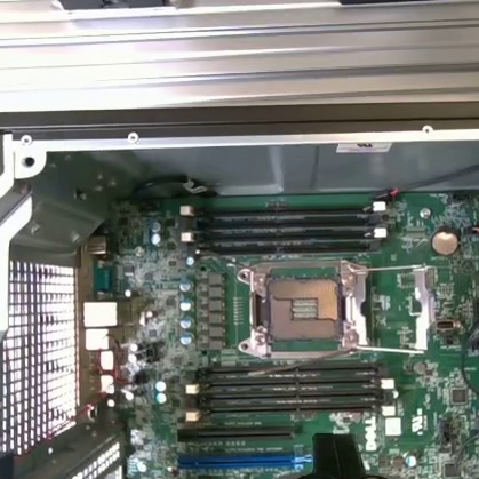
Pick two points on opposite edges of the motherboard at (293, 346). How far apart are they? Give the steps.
True size ≈ 27.7 cm
Edge pixels: (115, 363), (464, 330)
Apparent size = √((464 − 115)² + (363 − 330)²) = 351 px
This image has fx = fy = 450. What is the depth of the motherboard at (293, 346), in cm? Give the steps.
Depth = focal length × true size / apparent size = 450 × 27.7 / 351 = 35.5 cm
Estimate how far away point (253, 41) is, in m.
0.381
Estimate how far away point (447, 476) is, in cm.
35.2
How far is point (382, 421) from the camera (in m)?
0.354
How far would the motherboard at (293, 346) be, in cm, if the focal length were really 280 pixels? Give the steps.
Depth = focal length × true size / apparent size = 280 × 27.7 / 351 = 22.1 cm
